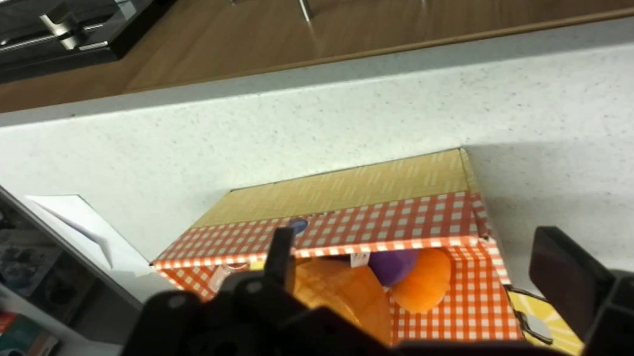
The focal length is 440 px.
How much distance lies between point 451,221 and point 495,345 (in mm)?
157

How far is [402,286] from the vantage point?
396 millimetres

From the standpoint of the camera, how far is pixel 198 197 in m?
0.45

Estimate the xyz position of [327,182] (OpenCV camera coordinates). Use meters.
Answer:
(0.009, 0.003, 0.356)

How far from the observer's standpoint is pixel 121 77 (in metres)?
0.47

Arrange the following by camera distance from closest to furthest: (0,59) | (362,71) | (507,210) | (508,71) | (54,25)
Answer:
1. (508,71)
2. (362,71)
3. (507,210)
4. (54,25)
5. (0,59)

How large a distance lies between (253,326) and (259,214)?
0.25m

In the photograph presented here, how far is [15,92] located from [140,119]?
31.5cm

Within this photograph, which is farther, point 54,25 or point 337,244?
point 54,25

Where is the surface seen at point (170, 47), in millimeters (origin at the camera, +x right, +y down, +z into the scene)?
(-159, -142, 486)

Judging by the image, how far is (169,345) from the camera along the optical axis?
3.66 inches

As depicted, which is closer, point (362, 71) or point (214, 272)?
point (362, 71)

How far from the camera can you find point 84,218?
1.793 ft

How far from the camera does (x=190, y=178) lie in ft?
1.41

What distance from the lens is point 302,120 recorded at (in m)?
0.34

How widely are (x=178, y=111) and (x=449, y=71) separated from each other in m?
0.22

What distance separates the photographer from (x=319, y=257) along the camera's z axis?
12.29 inches
